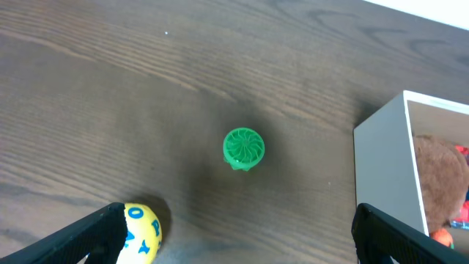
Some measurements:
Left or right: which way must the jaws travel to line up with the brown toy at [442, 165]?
Right.
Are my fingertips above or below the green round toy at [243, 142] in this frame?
Below.
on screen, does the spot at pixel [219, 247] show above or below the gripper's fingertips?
Below.
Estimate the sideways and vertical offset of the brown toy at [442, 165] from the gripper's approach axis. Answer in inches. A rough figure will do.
Right 9 in; down 3 in.
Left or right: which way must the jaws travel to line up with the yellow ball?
Left.
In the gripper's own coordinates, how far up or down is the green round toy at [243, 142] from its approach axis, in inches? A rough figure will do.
Down 3 in.
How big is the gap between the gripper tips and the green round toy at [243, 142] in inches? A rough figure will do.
About 8 in.
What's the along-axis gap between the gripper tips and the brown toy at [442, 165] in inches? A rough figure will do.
About 6 in.
